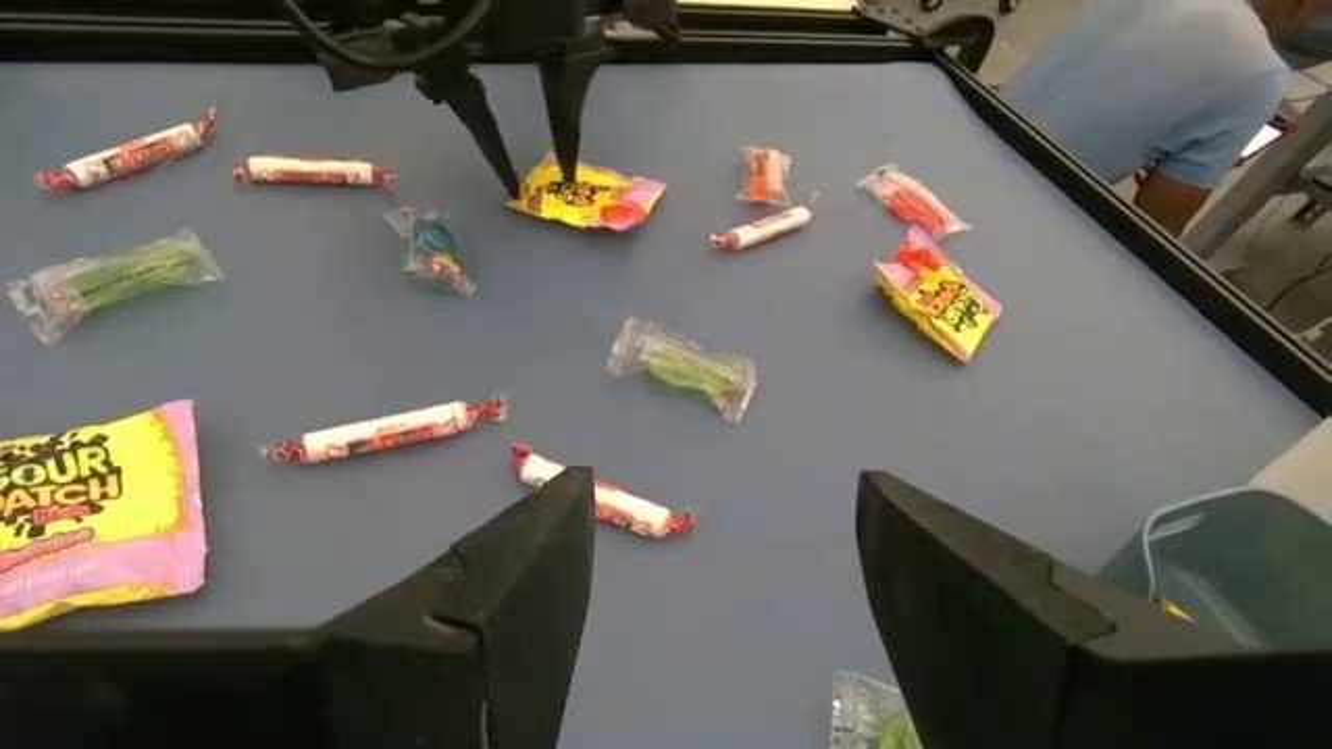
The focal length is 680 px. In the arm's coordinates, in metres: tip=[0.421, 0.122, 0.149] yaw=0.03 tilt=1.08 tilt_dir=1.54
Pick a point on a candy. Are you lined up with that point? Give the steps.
Candy: pixel (105, 548)
Spot straight below the gripper: (647, 737)
Gap right in the picture: about -0.183 m
Gap up in the picture: about 0.044 m
Picture right, in the arm's axes = (cos(yaw), sin(yaw)) = (cos(0.03), sin(0.03)) = (1.000, 0.030)
Picture up, in the arm's axes = (-sin(yaw), cos(yaw)) = (-0.030, 1.000)
Move = gap right * picture right + gap up * picture up = -0.183 * (1.000, 0.030) + 0.044 * (-0.030, 1.000) = (-0.184, 0.039) m
New position = tip + move = (0.421, 0.122) + (-0.184, 0.039) = (0.237, 0.161) m
Length of the move = sqrt((-0.184)^2 + 0.039^2) = 0.188 m
Lined up (within 0.02 m)? 0.188 >= 0.02, so no
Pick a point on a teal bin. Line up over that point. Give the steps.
Teal bin: pixel (1228, 558)
Spot straight below the gripper: (647, 737)
Gap right in the picture: about 0.251 m
Gap up in the picture: about 0.077 m
Picture right, in the arm's axes = (cos(yaw), sin(yaw)) = (cos(0.03), sin(0.03)) = (1.000, 0.030)
Picture up, in the arm's axes = (-sin(yaw), cos(yaw)) = (-0.030, 1.000)
Move = gap right * picture right + gap up * picture up = 0.251 * (1.000, 0.030) + 0.077 * (-0.030, 1.000) = (0.249, 0.085) m
New position = tip + move = (0.421, 0.122) + (0.249, 0.085) = (0.670, 0.207) m
Length of the move = sqrt(0.249^2 + 0.085^2) = 0.263 m
Already lined up (within 0.02 m)? 0.263 >= 0.02, so no
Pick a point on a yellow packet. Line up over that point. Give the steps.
Yellow packet: pixel (941, 300)
Spot straight below the gripper: (647, 737)
Gap right in the picture: about 0.163 m
Gap up in the picture: about 0.235 m
Picture right, in the arm's axes = (cos(yaw), sin(yaw)) = (cos(0.03), sin(0.03)) = (1.000, 0.030)
Picture up, in the arm's axes = (-sin(yaw), cos(yaw)) = (-0.030, 1.000)
Move = gap right * picture right + gap up * picture up = 0.163 * (1.000, 0.030) + 0.235 * (-0.030, 1.000) = (0.156, 0.240) m
New position = tip + move = (0.421, 0.122) + (0.156, 0.240) = (0.577, 0.362) m
Length of the move = sqrt(0.156^2 + 0.240^2) = 0.286 m
Already lined up (within 0.02 m)? 0.286 >= 0.02, so no
